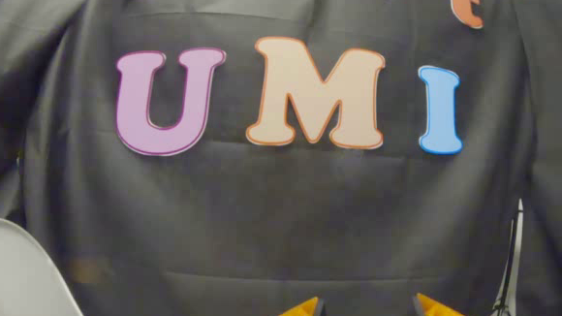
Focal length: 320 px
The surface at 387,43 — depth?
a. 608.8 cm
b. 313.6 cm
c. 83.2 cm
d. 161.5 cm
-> c
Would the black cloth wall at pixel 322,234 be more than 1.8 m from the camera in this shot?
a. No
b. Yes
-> a
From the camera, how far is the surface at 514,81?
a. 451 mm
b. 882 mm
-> b
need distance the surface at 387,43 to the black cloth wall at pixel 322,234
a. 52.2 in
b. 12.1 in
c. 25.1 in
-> c
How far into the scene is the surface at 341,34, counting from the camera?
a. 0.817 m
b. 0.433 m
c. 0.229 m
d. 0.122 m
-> a
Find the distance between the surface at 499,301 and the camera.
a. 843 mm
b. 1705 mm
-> a
